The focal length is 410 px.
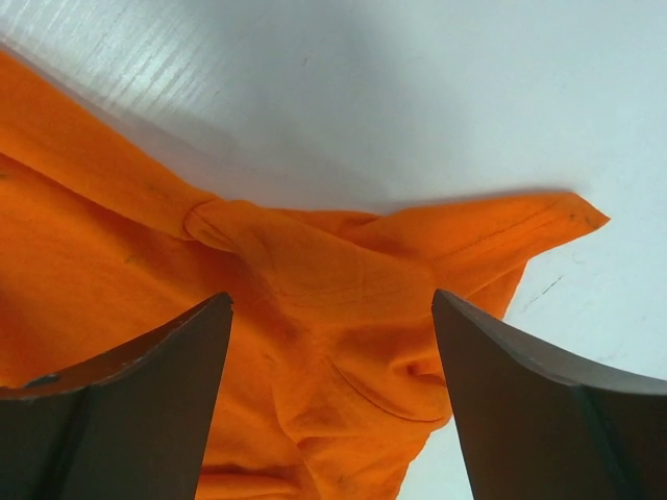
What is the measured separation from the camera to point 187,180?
0.154m

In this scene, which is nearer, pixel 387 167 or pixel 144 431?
pixel 144 431

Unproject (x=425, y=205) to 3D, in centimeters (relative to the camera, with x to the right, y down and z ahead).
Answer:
(4.1, -2.3, 18.5)

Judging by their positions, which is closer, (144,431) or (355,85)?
(144,431)

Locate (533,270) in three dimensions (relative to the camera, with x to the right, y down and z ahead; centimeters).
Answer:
(10.8, 0.8, 22.0)

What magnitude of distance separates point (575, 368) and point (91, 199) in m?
0.141

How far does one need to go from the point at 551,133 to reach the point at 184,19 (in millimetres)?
160

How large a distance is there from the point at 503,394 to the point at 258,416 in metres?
0.145

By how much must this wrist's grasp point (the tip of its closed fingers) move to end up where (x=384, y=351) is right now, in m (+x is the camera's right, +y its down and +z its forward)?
(0.023, 0.025, 0.032)

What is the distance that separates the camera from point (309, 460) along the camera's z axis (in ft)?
0.697

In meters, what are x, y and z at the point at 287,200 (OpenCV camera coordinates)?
(-0.020, -0.023, 0.168)

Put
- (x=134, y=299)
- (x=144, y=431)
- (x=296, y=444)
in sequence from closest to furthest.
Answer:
(x=144, y=431) < (x=134, y=299) < (x=296, y=444)

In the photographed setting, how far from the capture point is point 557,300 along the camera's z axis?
0.771 feet

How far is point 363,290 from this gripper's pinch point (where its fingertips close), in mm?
21

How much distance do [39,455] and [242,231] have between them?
93mm

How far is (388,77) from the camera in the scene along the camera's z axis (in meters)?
0.157

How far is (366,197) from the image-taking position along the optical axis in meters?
0.176

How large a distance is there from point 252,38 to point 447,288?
12.8 centimetres

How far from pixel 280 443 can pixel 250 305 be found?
89 mm

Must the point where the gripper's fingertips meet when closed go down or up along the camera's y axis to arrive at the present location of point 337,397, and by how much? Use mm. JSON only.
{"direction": "down", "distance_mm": 50}

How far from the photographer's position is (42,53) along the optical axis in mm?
127

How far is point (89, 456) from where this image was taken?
0.214 ft

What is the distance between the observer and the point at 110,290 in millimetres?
158

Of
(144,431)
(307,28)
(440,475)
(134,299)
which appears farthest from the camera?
(440,475)

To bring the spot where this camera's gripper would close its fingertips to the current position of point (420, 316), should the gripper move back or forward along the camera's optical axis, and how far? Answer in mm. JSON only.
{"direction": "forward", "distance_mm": 28}

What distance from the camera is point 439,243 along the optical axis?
18.3 cm
